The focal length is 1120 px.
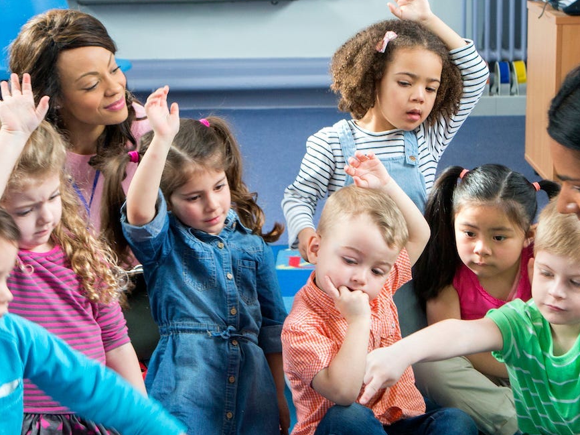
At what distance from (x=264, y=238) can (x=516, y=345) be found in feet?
1.99

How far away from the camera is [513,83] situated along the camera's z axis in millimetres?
5765

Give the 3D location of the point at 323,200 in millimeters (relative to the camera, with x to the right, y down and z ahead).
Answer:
(95, -48, 3216)

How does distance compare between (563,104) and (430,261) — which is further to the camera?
(430,261)

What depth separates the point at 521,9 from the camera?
19.0 ft

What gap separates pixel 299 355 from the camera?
188 centimetres

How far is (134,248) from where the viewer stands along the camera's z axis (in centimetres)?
204

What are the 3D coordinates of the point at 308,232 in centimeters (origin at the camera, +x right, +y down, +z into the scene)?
(4, 3, 222)

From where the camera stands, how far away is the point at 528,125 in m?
4.57

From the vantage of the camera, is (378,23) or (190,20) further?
(190,20)

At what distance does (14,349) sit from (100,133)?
2.97 feet

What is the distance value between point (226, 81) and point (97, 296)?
3984 mm

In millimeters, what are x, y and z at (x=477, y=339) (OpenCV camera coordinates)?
(303, 198, 1825)

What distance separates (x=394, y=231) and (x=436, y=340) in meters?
0.21

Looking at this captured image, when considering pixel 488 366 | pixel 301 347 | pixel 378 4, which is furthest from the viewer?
pixel 378 4

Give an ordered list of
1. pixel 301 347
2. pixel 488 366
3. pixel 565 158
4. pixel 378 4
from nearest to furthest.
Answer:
pixel 565 158, pixel 301 347, pixel 488 366, pixel 378 4

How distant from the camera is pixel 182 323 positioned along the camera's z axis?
2.11 meters

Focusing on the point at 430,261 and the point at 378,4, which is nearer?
the point at 430,261

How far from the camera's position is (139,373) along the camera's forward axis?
2.05 metres

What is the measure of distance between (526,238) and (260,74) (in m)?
3.76

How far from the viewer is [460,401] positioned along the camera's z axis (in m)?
2.21

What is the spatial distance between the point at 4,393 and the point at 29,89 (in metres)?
0.53

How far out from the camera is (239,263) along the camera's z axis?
215cm
